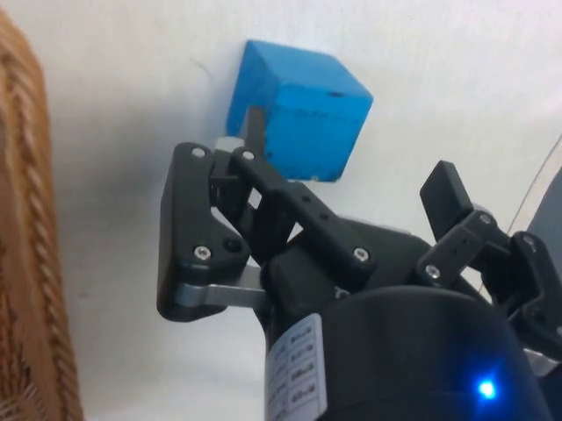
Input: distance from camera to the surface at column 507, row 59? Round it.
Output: 33 centimeters
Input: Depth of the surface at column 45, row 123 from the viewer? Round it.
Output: 19 centimeters
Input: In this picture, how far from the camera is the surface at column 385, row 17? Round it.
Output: 28 centimeters
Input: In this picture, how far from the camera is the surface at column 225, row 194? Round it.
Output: 18 centimeters
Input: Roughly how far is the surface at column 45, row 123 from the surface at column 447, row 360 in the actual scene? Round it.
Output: 15 centimeters
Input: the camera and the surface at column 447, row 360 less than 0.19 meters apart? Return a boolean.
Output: true
